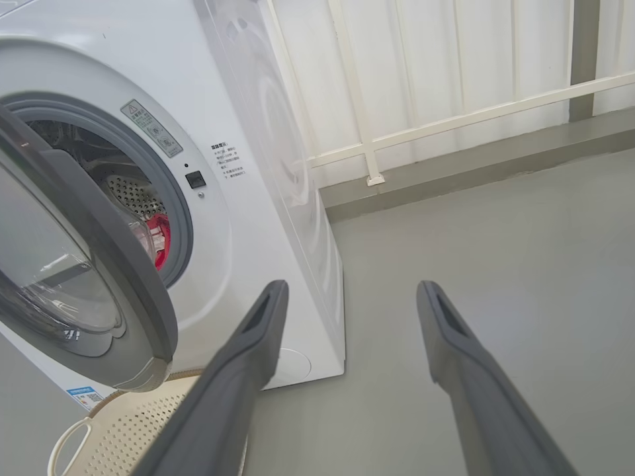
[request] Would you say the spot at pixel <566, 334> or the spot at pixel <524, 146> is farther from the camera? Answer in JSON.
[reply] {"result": "spot at pixel <524, 146>"}
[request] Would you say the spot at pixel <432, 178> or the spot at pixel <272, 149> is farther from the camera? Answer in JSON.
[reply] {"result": "spot at pixel <432, 178>"}
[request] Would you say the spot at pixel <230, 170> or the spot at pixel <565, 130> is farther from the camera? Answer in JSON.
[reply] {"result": "spot at pixel <565, 130>"}
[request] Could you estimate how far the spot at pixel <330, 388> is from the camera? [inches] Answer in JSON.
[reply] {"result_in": 23.8}
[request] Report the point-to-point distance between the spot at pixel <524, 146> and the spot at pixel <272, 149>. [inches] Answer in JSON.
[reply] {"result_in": 40.7}
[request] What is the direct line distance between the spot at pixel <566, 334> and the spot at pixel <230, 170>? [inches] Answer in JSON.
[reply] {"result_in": 24.3}
